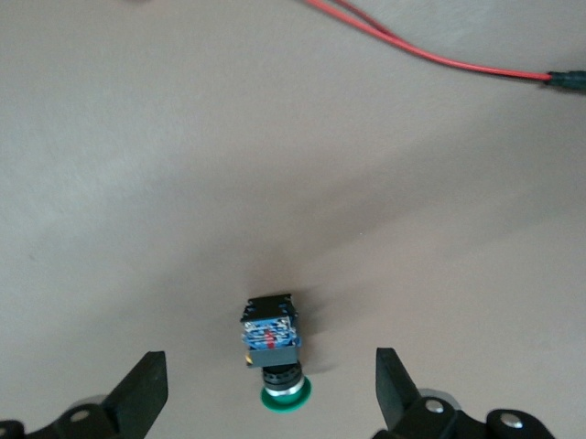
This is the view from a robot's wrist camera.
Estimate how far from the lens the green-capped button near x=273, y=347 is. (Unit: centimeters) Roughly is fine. 24 cm
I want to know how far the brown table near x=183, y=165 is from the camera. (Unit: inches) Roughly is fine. 9 in
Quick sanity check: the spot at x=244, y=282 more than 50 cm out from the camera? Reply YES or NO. NO
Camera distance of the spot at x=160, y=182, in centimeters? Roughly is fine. 23 cm
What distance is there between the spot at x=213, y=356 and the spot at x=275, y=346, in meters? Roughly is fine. 0.07 m
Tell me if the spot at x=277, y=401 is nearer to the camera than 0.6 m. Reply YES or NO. YES
